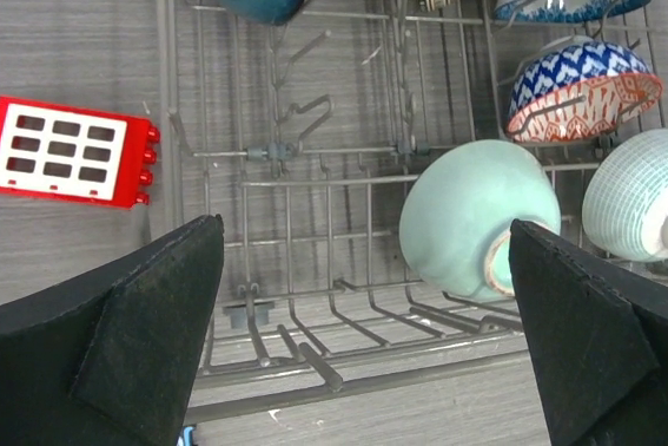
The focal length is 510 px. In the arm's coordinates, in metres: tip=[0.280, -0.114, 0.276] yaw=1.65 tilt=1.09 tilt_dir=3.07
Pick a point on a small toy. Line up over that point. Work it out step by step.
Small toy: pixel (70, 153)
Spot straight below the gripper: (278, 251)
Gap right in the picture: about -0.145 m
Gap up in the picture: about 0.062 m
Picture right, in the arm's axes = (cos(yaw), sin(yaw)) = (cos(1.65), sin(1.65)) = (-0.079, 0.997)
Picture up, in the arm's axes = (-sin(yaw), cos(yaw)) = (-0.997, -0.079)
Move = gap right * picture right + gap up * picture up = -0.145 * (-0.079, 0.997) + 0.062 * (-0.997, -0.079) = (-0.050, -0.149) m
New position = tip + move = (0.280, -0.114) + (-0.050, -0.149) = (0.230, -0.263) m
Distance to move = sqrt((-0.050)^2 + (-0.149)^2) = 0.157 m
Lined up already (within 0.02 m)? 0.157 >= 0.02, so no
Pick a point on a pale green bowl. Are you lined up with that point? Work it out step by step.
Pale green bowl: pixel (482, 187)
Spot straight below the gripper: (278, 251)
Gap right in the picture: about 0.116 m
Gap up in the picture: about 0.038 m
Picture right, in the arm's axes = (cos(yaw), sin(yaw)) = (cos(1.65), sin(1.65)) = (-0.079, 0.997)
Picture up, in the arm's axes = (-sin(yaw), cos(yaw)) = (-0.997, -0.079)
Move = gap right * picture right + gap up * picture up = 0.116 * (-0.079, 0.997) + 0.038 * (-0.997, -0.079) = (-0.047, 0.113) m
New position = tip + move = (0.280, -0.114) + (-0.047, 0.113) = (0.233, -0.001) m
Distance to move = sqrt((-0.047)^2 + 0.113^2) = 0.122 m
Lined up (within 0.02 m)? 0.122 >= 0.02, so no
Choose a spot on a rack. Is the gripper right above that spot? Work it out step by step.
Rack: pixel (375, 80)
Spot straight below the gripper: (278, 251)
Gap right in the picture: about 0.076 m
Gap up in the picture: about 0.144 m
Picture right, in the arm's axes = (cos(yaw), sin(yaw)) = (cos(1.65), sin(1.65)) = (-0.079, 0.997)
Picture up, in the arm's axes = (-sin(yaw), cos(yaw)) = (-0.997, -0.079)
Move = gap right * picture right + gap up * picture up = 0.076 * (-0.079, 0.997) + 0.144 * (-0.997, -0.079) = (-0.150, 0.064) m
New position = tip + move = (0.280, -0.114) + (-0.150, 0.064) = (0.130, -0.050) m
Distance to move = sqrt((-0.150)^2 + 0.064^2) = 0.163 m
Lined up (within 0.02 m)? 0.163 >= 0.02, so no
